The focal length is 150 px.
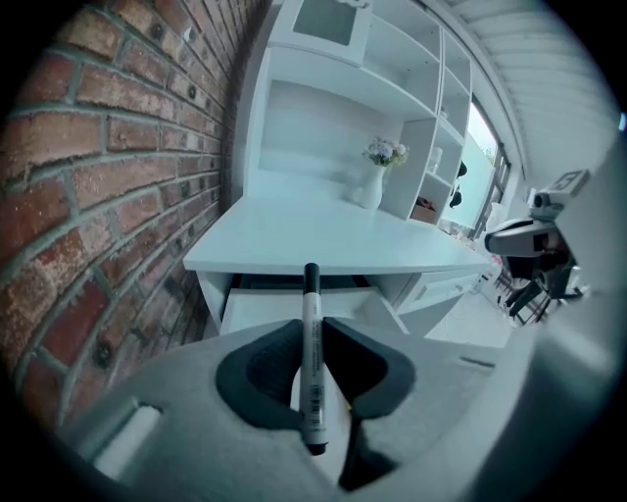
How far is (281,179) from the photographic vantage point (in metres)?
0.64

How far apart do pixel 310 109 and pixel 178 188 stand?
27.09 inches

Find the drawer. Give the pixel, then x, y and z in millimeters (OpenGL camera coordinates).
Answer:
(260,306), at (-106, -119, -280)

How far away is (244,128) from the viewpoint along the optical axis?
1.835 ft

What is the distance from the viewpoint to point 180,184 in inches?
10.41

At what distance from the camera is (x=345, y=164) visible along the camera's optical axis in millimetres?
754

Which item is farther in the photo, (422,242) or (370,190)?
(370,190)

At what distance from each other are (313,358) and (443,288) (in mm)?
465

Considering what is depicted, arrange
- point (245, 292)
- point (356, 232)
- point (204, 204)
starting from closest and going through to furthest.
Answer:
point (245, 292)
point (356, 232)
point (204, 204)

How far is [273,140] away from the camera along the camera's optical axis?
0.61 m

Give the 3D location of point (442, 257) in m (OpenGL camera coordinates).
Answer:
(0.336, -0.025, -0.311)

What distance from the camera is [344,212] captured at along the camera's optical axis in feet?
1.58

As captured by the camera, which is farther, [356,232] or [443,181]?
[443,181]

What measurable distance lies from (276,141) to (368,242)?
0.67 meters

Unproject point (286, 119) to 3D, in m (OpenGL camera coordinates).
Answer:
(-0.123, 0.614, -0.571)

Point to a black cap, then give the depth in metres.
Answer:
(312, 279), 0.141 metres

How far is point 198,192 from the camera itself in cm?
36.1

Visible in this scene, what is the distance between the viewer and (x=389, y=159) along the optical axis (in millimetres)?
520

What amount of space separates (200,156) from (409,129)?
91.5 cm
